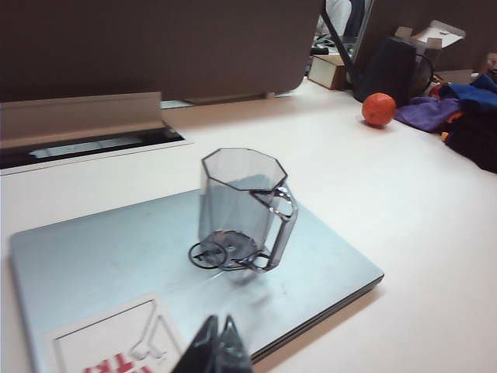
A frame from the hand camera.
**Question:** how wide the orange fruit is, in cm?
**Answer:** 7.4

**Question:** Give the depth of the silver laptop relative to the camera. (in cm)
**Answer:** 32.1

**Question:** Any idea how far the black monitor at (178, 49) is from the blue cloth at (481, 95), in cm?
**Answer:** 69.8

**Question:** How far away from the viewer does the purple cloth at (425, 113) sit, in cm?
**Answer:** 89.1

